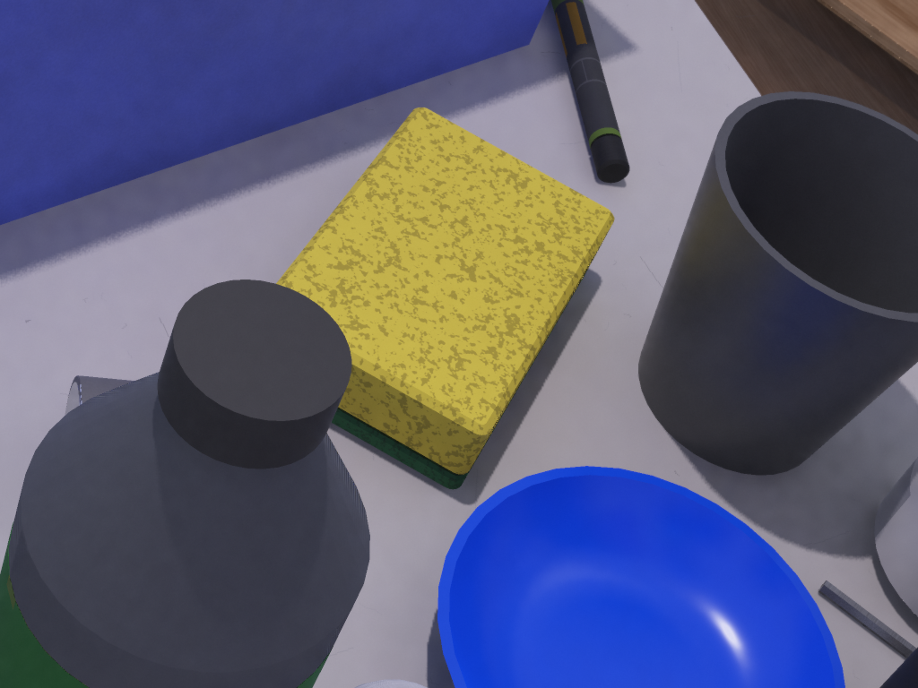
camera range to the bottle at (194, 513): 0.306 metres.
measured depth of the cup at (762, 322): 0.493 metres.
the sponge at (445, 288) observed depth: 0.516 metres.
